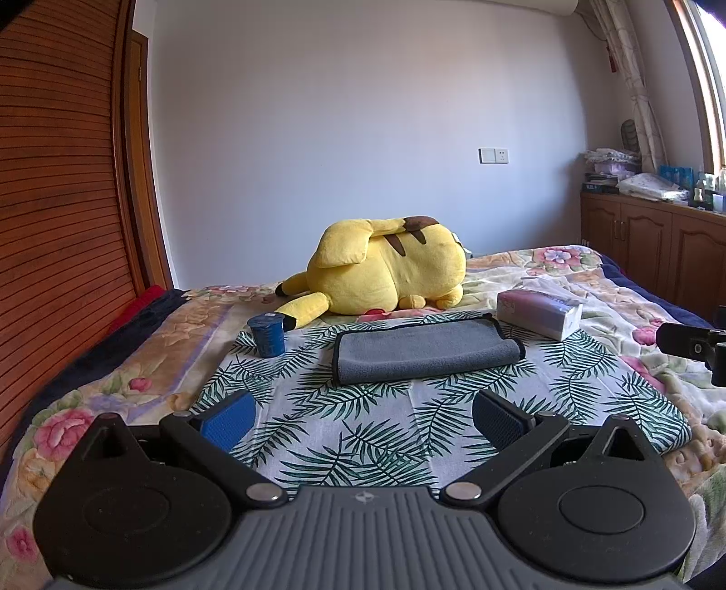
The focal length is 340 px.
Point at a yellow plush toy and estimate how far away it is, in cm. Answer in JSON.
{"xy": [366, 265], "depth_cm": 75.1}
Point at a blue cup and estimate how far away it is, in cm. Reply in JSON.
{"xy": [266, 326], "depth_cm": 55.9}
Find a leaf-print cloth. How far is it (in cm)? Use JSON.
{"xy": [316, 433], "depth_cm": 37.8}
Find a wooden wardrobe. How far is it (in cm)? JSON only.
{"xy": [81, 257], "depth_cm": 57.1}
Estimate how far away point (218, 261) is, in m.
1.792
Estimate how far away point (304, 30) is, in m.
1.322
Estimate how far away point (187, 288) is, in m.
1.843
